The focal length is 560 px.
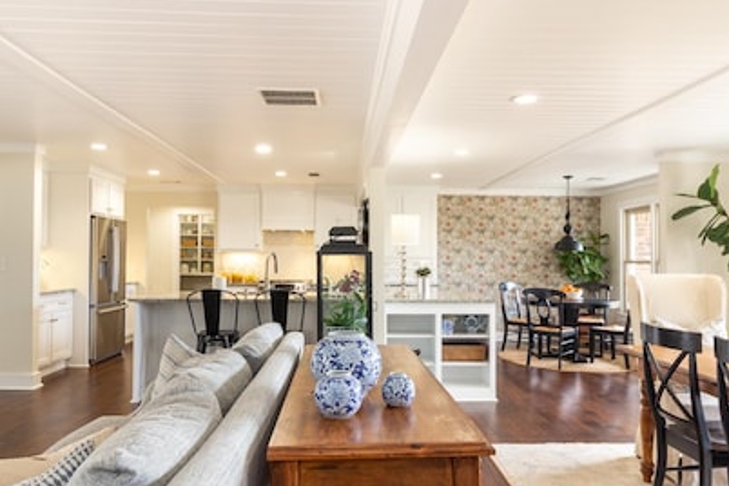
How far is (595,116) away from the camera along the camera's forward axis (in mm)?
4765

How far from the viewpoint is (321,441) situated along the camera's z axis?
1.32 meters

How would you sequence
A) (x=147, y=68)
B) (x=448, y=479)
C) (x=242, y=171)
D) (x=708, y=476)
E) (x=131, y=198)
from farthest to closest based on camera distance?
1. (x=131, y=198)
2. (x=242, y=171)
3. (x=147, y=68)
4. (x=708, y=476)
5. (x=448, y=479)

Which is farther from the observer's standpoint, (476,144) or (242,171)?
(242,171)

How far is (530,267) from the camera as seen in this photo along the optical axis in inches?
367

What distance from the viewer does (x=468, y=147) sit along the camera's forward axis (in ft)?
19.5

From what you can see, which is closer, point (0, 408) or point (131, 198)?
point (0, 408)

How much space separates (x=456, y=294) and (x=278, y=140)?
15.6 ft

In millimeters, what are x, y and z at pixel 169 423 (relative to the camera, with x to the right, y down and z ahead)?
(-454, 422, 1257)

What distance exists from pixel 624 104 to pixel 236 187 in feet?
17.6

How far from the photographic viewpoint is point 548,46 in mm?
3274

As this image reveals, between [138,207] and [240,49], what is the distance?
635cm

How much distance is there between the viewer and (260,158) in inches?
250

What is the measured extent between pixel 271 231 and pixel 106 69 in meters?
4.96

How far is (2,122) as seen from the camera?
4799 mm

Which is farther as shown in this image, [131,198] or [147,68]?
[131,198]

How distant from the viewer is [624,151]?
6.20 m

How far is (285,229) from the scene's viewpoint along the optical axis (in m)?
8.19

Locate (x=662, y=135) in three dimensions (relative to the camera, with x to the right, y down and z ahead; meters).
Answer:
(2.78, -0.98, 5.42)

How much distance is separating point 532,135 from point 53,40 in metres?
3.99

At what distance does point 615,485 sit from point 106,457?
2995 mm

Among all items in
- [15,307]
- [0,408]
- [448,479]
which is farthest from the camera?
[15,307]

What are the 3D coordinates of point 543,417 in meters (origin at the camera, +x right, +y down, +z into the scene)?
(1.46, 1.44, 4.51)
